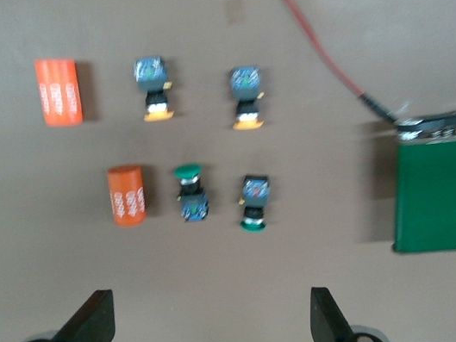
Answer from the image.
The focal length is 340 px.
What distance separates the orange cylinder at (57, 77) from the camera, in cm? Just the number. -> 41.5
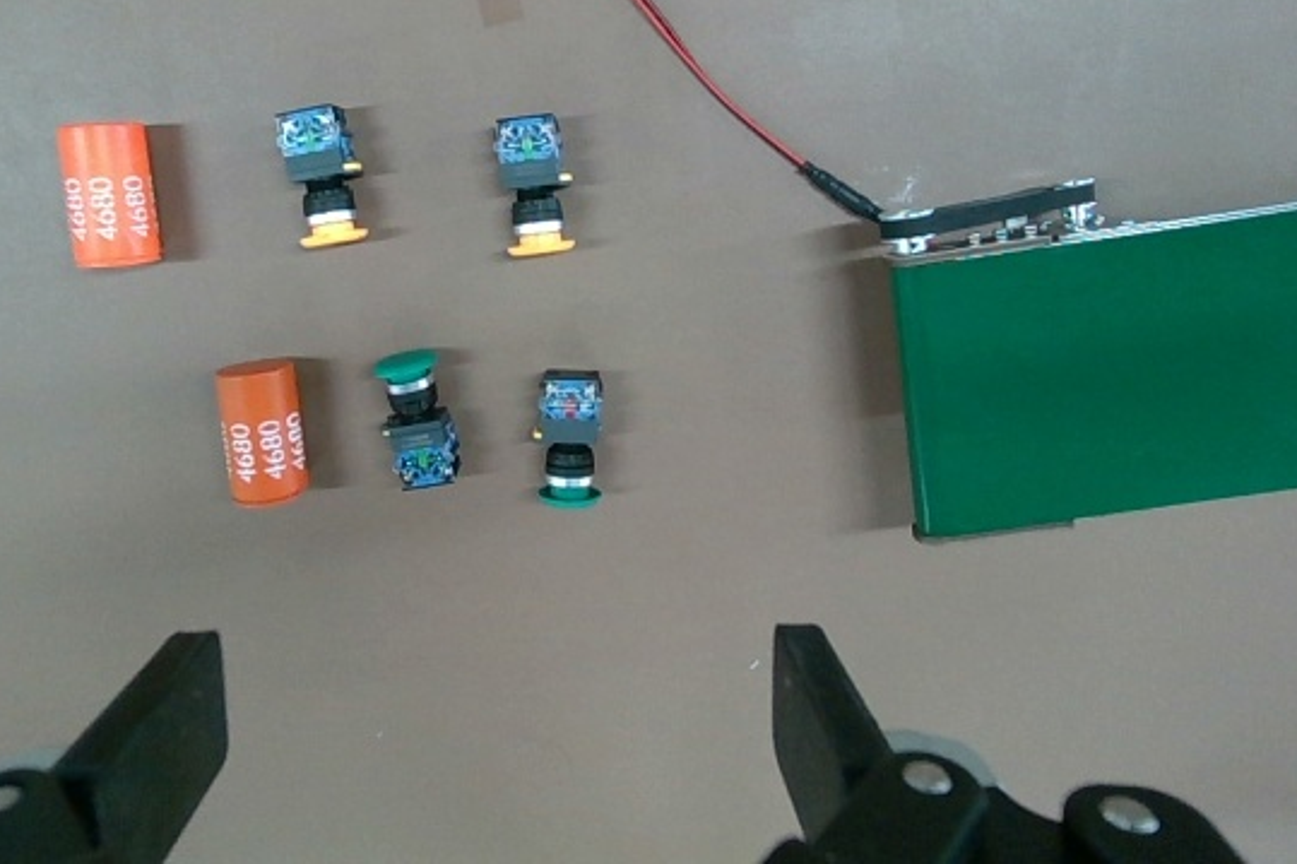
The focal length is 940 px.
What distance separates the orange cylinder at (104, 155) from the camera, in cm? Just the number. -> 51.7
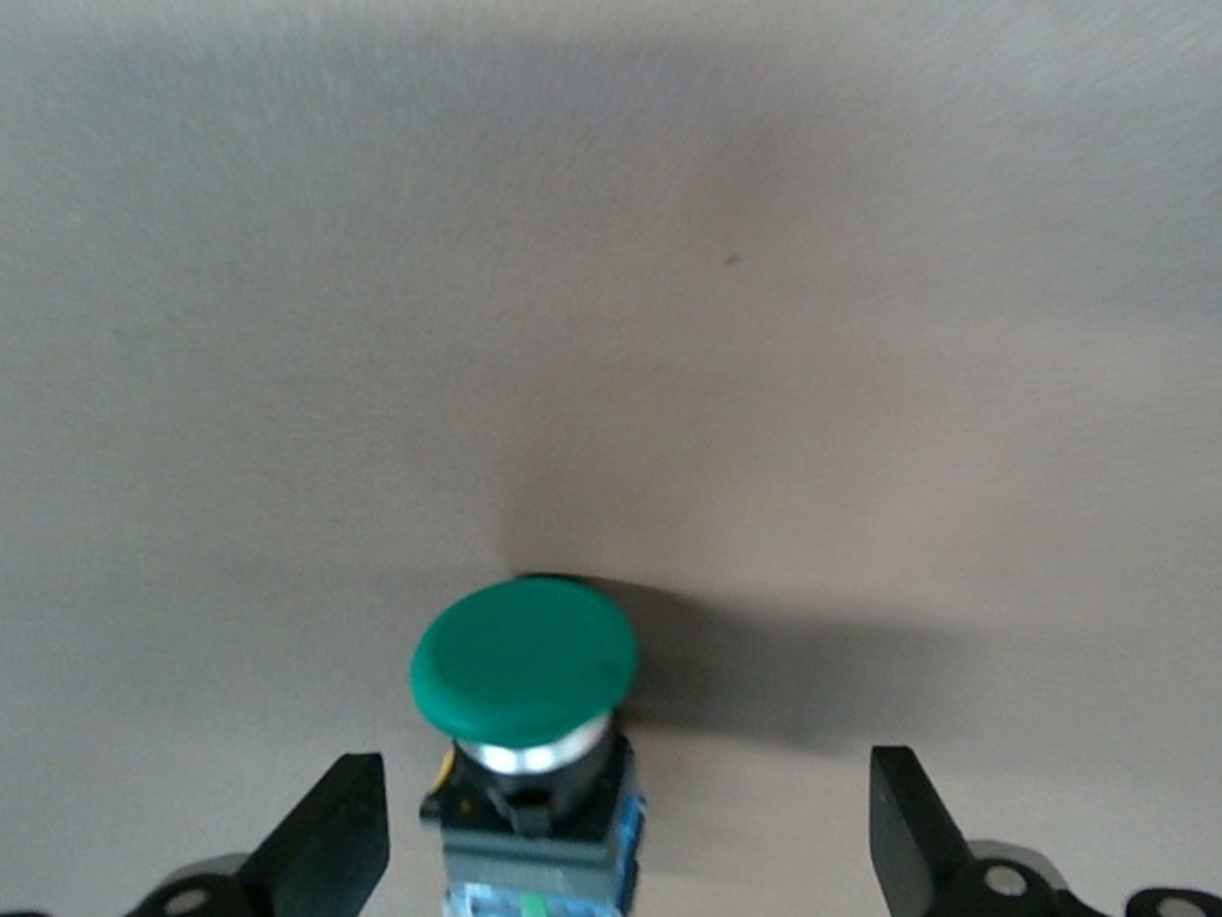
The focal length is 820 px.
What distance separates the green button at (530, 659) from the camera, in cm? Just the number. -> 14.1
